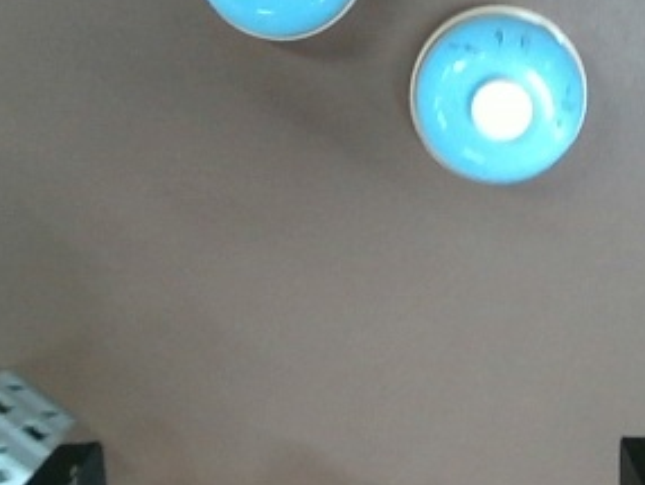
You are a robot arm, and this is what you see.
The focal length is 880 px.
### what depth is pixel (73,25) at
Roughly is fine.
13 in

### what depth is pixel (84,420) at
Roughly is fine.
15 in

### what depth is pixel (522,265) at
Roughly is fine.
13 in

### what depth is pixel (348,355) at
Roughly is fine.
14 in

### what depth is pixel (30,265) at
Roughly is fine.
14 in

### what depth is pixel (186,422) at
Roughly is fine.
15 in

